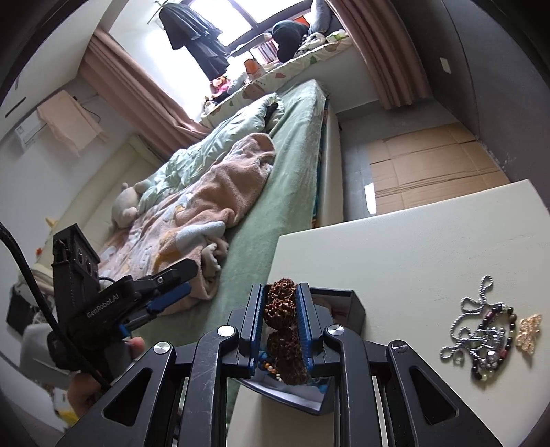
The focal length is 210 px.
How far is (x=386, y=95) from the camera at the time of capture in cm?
107.3

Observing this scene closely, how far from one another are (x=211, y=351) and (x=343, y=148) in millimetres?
1407

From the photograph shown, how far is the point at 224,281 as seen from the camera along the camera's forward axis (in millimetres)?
373

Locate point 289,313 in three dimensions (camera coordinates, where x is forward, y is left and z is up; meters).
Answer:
(0.110, -0.006, -0.041)

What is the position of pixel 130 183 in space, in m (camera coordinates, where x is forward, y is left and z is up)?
(1.830, 1.590, 0.574)

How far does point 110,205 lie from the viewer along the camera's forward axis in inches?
63.52

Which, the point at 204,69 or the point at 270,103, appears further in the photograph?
the point at 204,69

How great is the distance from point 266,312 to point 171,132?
7.184 feet

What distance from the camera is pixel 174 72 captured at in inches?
60.92

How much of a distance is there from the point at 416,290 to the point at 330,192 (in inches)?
21.71

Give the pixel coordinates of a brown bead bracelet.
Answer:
[280,309]

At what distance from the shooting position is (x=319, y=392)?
0.170 meters

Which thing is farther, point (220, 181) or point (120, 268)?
point (120, 268)

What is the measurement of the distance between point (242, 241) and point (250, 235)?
21 mm

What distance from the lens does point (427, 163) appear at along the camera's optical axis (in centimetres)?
78.8

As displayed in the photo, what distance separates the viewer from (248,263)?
1.201 ft

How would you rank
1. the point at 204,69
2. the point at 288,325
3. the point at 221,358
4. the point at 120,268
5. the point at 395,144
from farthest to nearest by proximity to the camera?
the point at 204,69 → the point at 395,144 → the point at 120,268 → the point at 288,325 → the point at 221,358

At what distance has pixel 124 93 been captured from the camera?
130.4 cm
